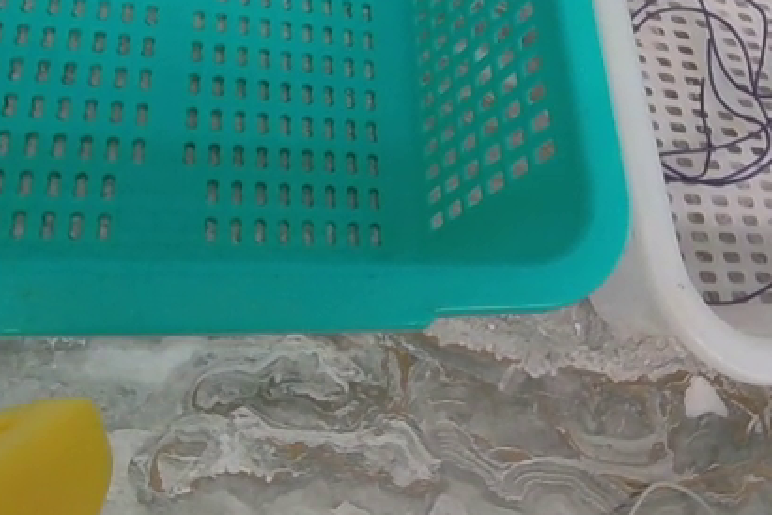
[request] How far must I push the gripper forward so the fingertips line up with the teal basket @ (224, 42)? No need to be exact. Say it as you would aloud.
[reply] nine inches
[request] how far left-right is the teal basket @ (224, 42) relative to the hand
No need to be exact. Say it as you would aloud.
[reply] left by four inches
